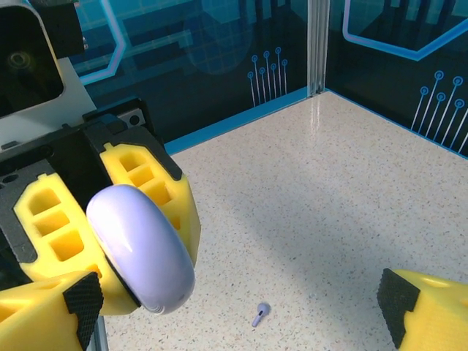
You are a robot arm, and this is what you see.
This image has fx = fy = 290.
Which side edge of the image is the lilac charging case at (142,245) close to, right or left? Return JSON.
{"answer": "left"}
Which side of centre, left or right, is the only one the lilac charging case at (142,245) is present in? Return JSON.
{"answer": "left"}
